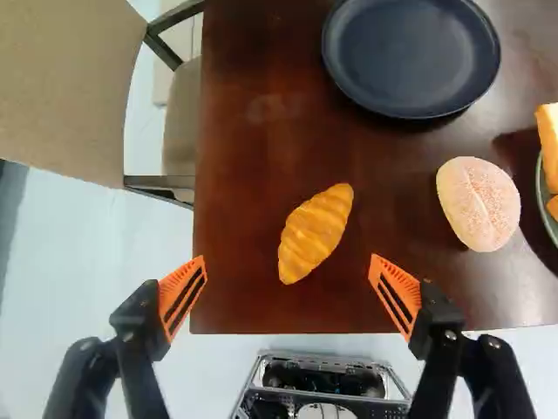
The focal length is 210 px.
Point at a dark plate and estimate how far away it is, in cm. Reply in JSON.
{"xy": [411, 57], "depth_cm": 30.6}
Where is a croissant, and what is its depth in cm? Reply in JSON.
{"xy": [316, 232], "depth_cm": 23.7}
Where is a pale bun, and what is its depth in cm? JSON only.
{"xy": [478, 203], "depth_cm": 21.8}
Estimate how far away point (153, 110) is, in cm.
117.4
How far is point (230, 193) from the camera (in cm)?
30.0
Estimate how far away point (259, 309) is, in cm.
27.1
